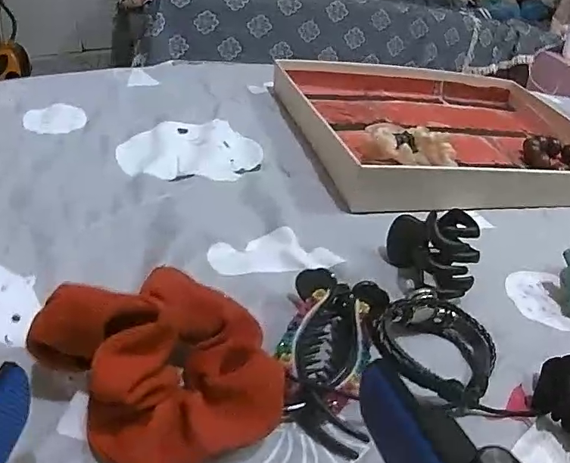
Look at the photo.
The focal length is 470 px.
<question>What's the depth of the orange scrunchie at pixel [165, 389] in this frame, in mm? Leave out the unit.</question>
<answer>150</answer>
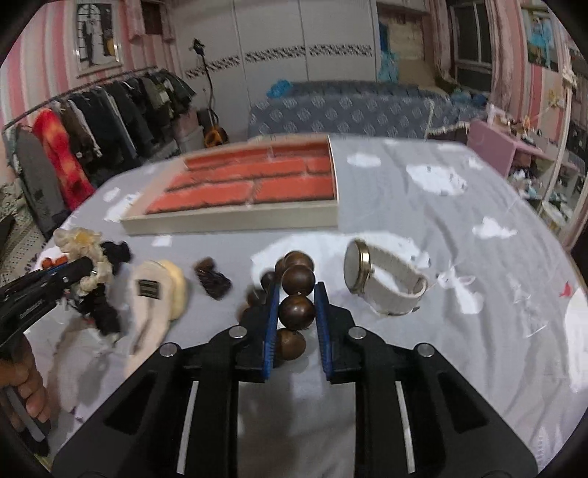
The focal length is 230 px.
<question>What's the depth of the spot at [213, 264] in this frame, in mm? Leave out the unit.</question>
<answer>213</answer>
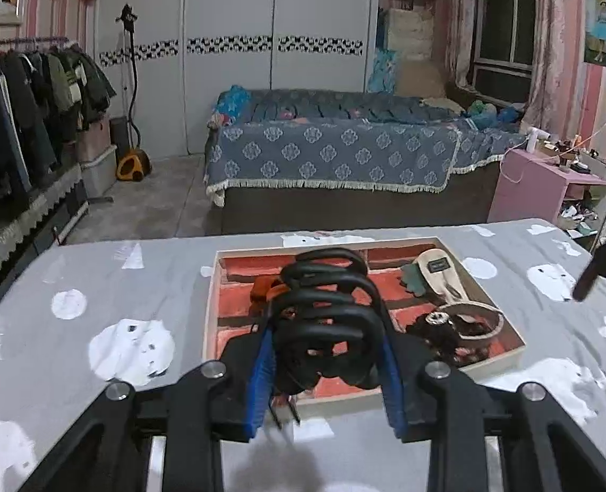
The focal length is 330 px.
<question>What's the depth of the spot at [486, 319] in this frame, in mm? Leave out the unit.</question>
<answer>319</answer>
